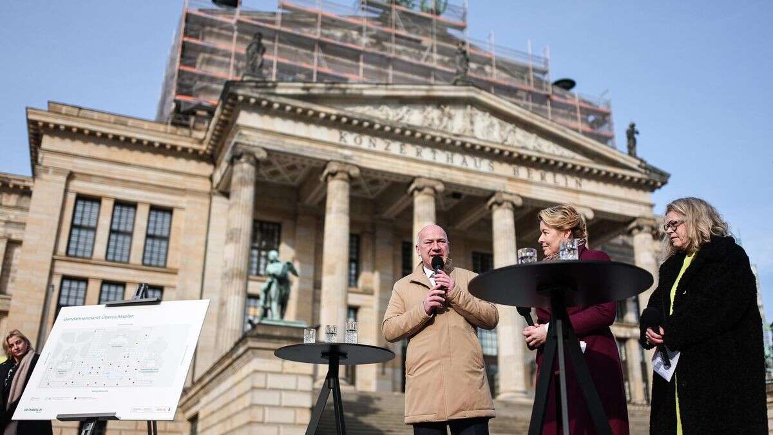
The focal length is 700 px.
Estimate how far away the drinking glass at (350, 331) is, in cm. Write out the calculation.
Endpoints: (351, 319), (350, 343)
Actual span ~ 21.4 cm
Apparent span = sqrt((351 - 350)**2 + (343 - 319)**2) = 24 px
Depth = focal length * actual span / apparent span = 700 * 21.4 / 24 = 624.2 cm
